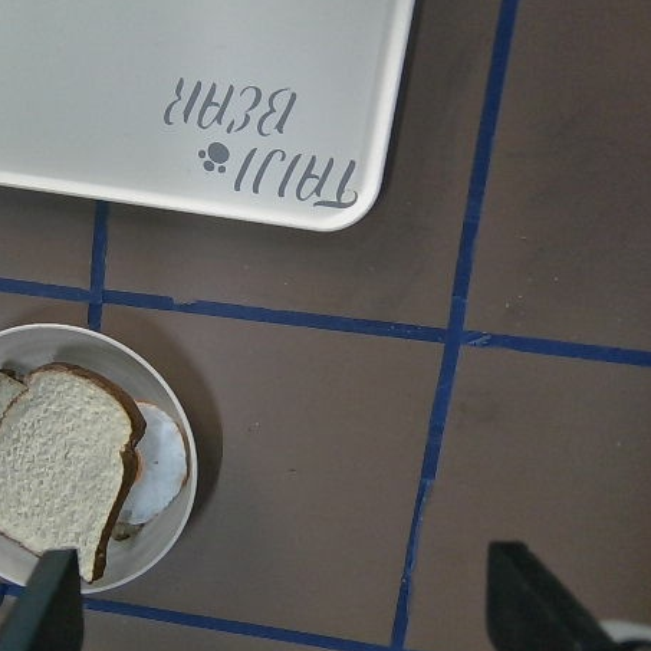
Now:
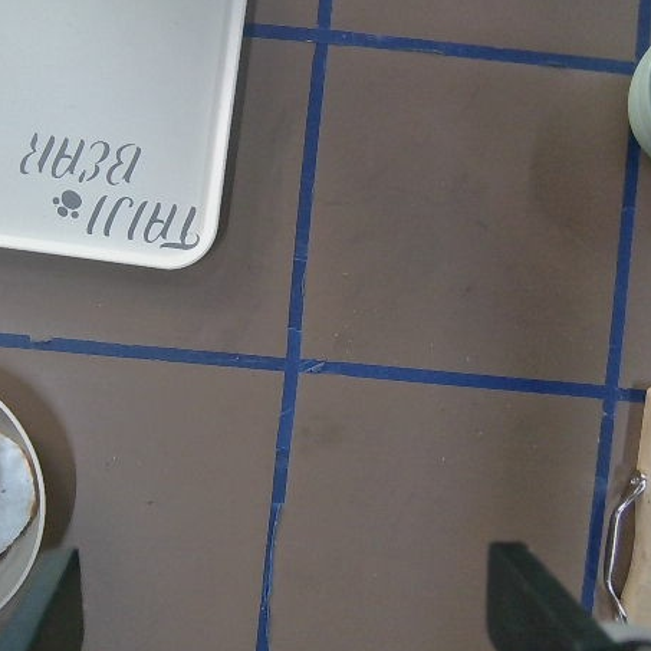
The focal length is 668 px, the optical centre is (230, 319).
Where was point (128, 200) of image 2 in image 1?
[280, 153]
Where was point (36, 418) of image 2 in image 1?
[180, 382]
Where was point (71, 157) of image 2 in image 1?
[219, 105]
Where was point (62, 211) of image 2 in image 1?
[208, 166]
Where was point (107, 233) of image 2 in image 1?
[255, 190]
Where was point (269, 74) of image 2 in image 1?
[448, 1]
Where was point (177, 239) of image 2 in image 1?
[333, 196]
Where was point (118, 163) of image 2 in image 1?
[270, 111]
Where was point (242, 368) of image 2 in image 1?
[398, 339]
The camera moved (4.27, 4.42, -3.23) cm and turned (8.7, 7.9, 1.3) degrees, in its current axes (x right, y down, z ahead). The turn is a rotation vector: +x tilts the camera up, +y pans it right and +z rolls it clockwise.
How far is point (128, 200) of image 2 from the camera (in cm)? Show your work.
In image 1: (280, 153)
Lens distortion: small
Corrected for the turn = (280, 153) rotated by (-8.7, -7.9, -1.3) degrees = (185, 258)
Parallax in y = 258 - 200 = 58 px
Pixels from centre = 258 - 319 = -61 px
Depth = (focal length * move down - pixels from centre * move ahead) / parallax = (668 * 4.42 - (-61) * (-3.23)) / 58 = (2952.56 - 197.03) / 58 = 2755.53 / 58 = 47.5 cm
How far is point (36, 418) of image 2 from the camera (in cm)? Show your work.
In image 1: (180, 382)
Lens distortion: small
Corrected for the turn = (180, 382) rotated by (-8.7, -7.9, -1.3) degrees = (86, 491)
Parallax in y = 491 - 418 = 73 px
Pixels from centre = 491 - 319 = 172 px
Depth = (focal length * move down - pixels from centre * move ahead) / parallax = (668 * 4.42 - 172 * (-3.23)) / 73 = (2952.56 - (-555.56)) / 73 = 3508.12 / 73 = 48.1 cm
